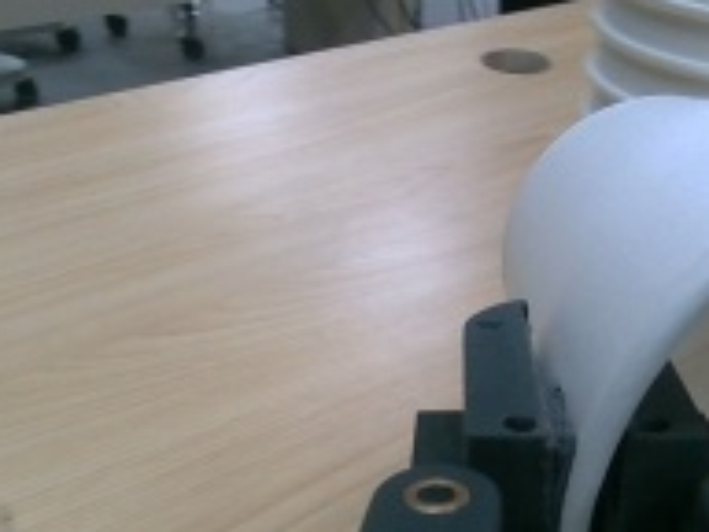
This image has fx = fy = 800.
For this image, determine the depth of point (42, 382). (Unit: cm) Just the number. 30.2
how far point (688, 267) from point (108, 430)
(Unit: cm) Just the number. 24.4
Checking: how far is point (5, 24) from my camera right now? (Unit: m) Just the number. 1.479
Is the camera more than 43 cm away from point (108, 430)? No.
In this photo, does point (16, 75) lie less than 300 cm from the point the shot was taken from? Yes.
